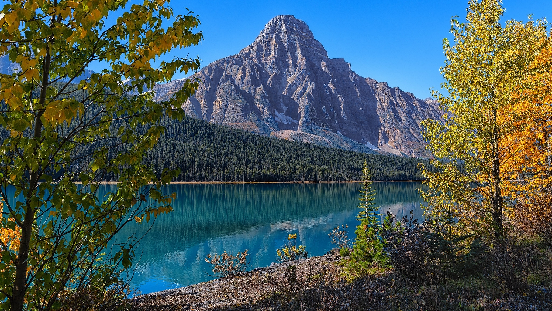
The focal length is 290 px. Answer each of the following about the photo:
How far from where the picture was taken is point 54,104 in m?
2.05

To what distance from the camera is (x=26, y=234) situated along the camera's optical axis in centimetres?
285

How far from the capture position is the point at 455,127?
10.1 meters

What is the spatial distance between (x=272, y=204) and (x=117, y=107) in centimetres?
5772

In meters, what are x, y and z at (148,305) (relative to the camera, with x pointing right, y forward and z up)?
(-3.59, 8.12, -4.23)

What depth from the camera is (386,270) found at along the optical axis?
31.2 ft

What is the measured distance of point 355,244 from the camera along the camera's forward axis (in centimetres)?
1326

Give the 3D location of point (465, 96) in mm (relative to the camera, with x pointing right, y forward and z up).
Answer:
(6646, 10062, 2055)

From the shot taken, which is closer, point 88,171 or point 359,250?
point 88,171

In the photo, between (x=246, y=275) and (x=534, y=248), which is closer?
(x=534, y=248)

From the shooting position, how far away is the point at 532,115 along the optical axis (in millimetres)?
10203

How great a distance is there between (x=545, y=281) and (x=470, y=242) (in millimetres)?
4225

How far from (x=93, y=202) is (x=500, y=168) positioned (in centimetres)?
1219

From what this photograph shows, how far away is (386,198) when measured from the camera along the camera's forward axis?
245ft

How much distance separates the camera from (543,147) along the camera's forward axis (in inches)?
461

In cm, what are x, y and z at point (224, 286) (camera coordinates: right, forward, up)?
(-208, 1158, -527)

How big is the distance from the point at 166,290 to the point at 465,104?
14.0 meters

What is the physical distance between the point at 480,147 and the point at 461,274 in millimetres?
4836

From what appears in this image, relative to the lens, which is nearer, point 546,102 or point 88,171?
point 88,171

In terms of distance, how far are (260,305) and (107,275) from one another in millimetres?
3820

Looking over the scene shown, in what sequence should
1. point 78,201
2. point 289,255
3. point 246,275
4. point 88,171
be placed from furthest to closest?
point 289,255, point 246,275, point 88,171, point 78,201

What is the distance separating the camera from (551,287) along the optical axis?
4770 millimetres

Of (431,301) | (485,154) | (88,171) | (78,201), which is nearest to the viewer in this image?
(78,201)
